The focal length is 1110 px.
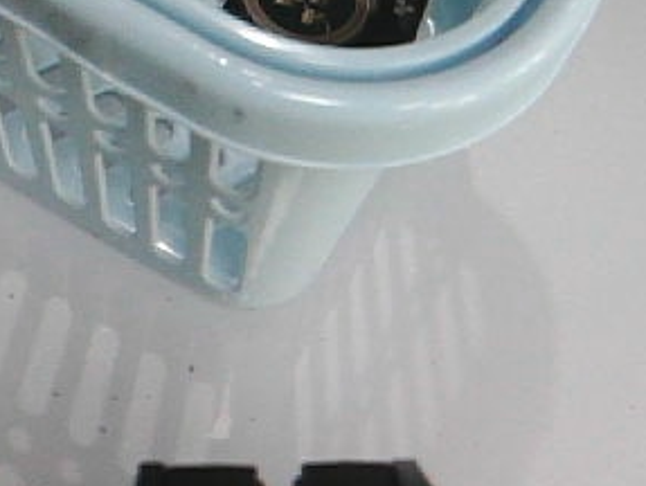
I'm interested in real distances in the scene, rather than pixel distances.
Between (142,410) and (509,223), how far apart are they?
0.16 metres

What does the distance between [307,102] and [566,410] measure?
0.22m

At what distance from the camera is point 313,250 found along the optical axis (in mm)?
334

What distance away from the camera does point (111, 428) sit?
36.4 centimetres

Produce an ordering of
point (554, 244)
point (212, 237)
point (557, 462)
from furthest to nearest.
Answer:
point (554, 244)
point (557, 462)
point (212, 237)

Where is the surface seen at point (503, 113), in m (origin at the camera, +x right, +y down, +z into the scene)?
(0.037, -0.027, 0.230)

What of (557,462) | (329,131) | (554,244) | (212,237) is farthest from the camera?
(554,244)

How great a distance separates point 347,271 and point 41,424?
0.399ft

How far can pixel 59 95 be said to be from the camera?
293mm

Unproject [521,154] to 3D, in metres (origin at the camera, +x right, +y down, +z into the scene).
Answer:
(0.077, -0.035, 0.440)

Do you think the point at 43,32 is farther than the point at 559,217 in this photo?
No

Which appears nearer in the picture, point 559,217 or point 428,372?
point 428,372

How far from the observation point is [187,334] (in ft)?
1.26

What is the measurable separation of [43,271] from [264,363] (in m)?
0.08

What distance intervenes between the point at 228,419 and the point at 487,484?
9.0cm

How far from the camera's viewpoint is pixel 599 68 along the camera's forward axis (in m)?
0.47

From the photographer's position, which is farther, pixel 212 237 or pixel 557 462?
pixel 557 462

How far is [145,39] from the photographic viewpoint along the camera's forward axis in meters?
0.21

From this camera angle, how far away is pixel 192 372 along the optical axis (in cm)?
37.8

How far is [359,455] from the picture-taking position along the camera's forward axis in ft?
1.24

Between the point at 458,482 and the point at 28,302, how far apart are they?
15.9cm

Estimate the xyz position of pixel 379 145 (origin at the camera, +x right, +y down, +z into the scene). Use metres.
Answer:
(0.011, -0.019, 0.218)

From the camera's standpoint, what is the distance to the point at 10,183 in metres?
0.39
